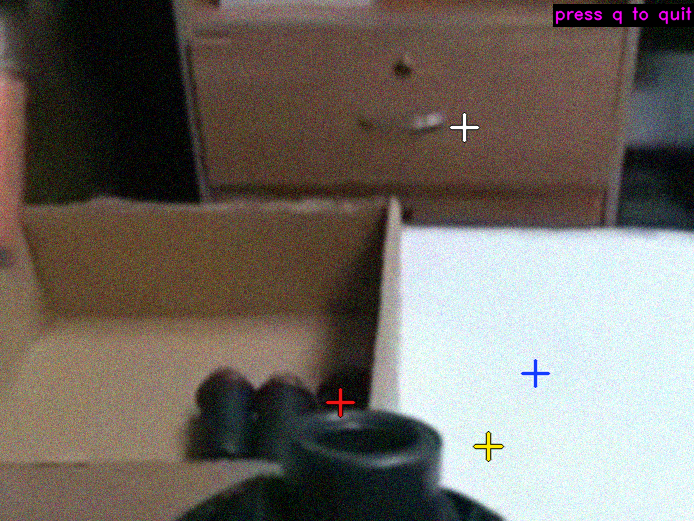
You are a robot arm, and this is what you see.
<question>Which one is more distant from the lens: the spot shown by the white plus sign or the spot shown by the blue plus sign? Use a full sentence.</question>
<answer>Comparing the spot shown by the white plus sign with the spot shown by the blue plus sign, the object at greater depth is the spot shown by the white plus sign.</answer>
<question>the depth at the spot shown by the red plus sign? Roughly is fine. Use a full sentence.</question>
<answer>Looking through the camera, the spot shown by the red plus sign is about 12 inches away.</answer>
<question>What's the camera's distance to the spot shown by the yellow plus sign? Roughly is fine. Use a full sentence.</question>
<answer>From where the picture was taken, the spot shown by the yellow plus sign is about 12 inches away.</answer>
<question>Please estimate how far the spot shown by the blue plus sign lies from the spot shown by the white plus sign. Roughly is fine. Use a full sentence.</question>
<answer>Between the spot shown by the blue plus sign and the spot shown by the white plus sign, the distance is 26 inches.</answer>
